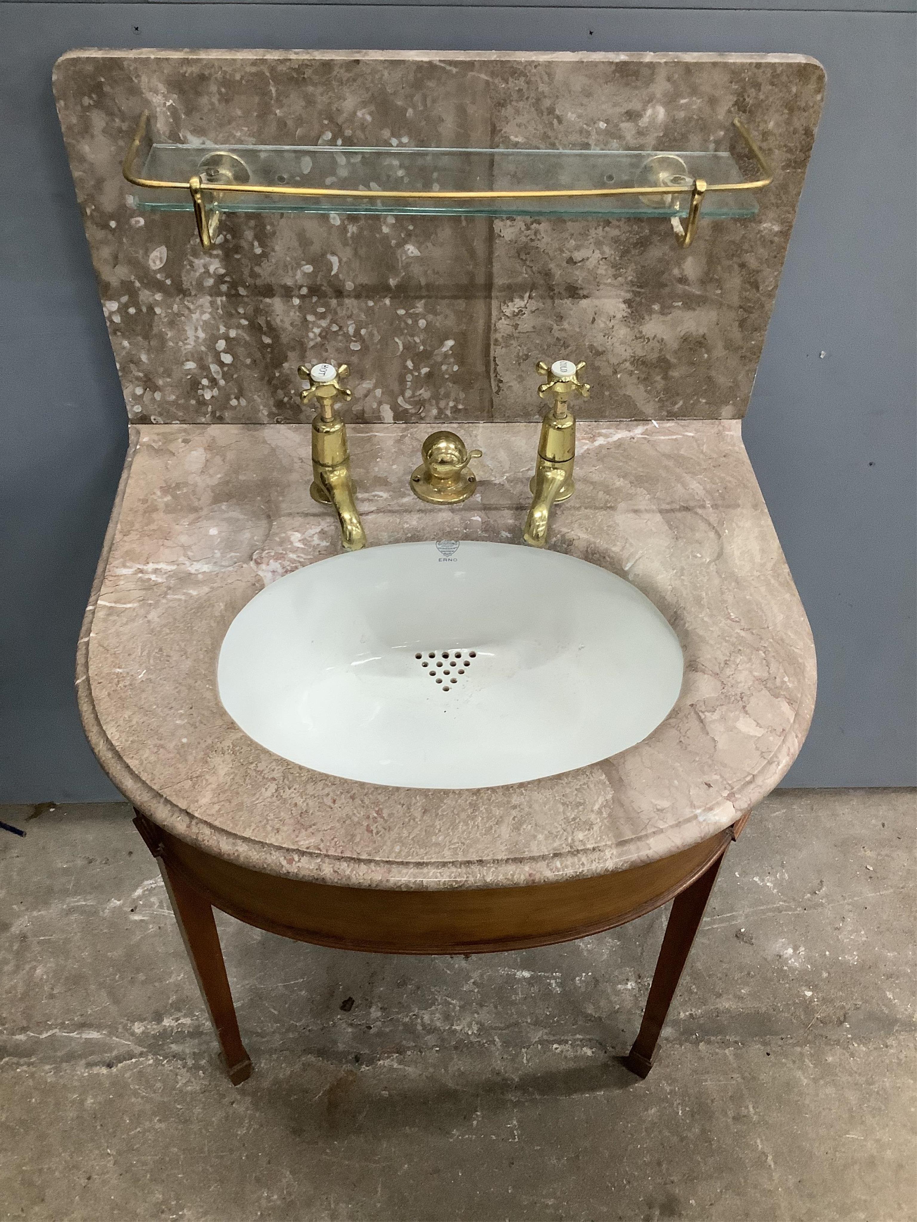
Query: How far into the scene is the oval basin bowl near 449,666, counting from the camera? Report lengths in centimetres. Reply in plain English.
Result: From the lens, the oval basin bowl near 449,666 is about 140.9cm away.
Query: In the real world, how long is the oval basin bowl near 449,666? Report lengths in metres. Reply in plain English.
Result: The longest side of the oval basin bowl near 449,666 is approximately 0.468m.
